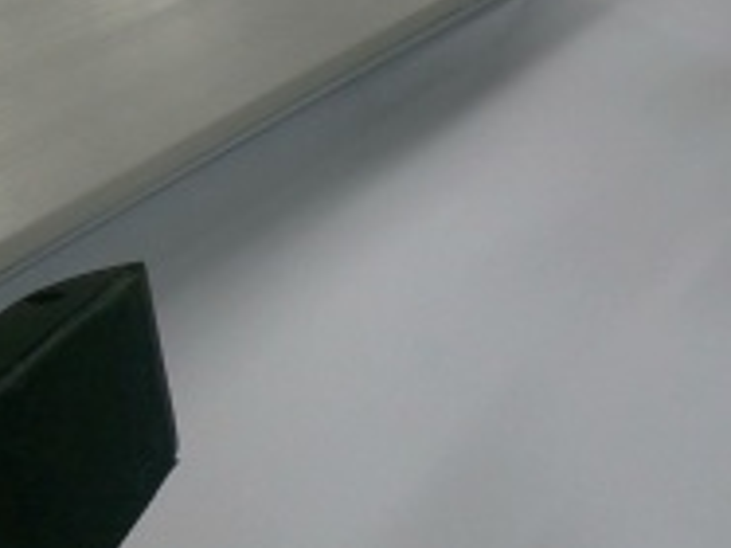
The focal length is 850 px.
**Question:** How far is pixel x=209, y=56 located from pixel x=232, y=522 in centimetres? Answer in JSON.
**Answer:** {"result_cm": 17.7}

**Question:** Which is nearer in depth, pixel x=209, y=56 or pixel x=220, y=377? Answer in JSON.
**Answer:** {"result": "pixel x=220, y=377"}

**Question:** Depth reading at pixel x=705, y=487 in centimetres? Answer in JSON.
**Answer:** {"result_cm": 20.9}

**Question:** Pick the nearer of pixel x=646, y=256 and pixel x=729, y=72. Answer in JSON.
**Answer:** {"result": "pixel x=646, y=256"}

**Question:** What's the camera's distance to pixel x=232, y=522 in centimetres? Answer in JSON.
**Answer:** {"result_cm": 20.4}

**Question:** Compute the depth of pixel x=693, y=542 in camera coordinates. Give it in centimetres. Answer in JSON.
**Answer:** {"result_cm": 19.8}

**Question:** What distance separates pixel x=220, y=377 from pixel x=705, y=487 in centimetres? Answer in JSON.
**Answer:** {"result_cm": 13.2}

